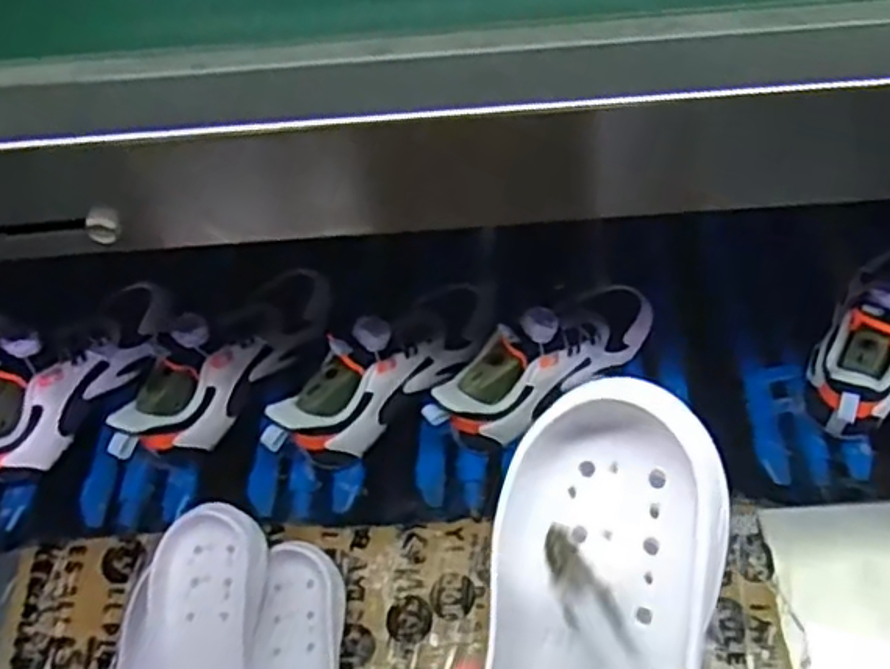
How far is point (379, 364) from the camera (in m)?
0.684
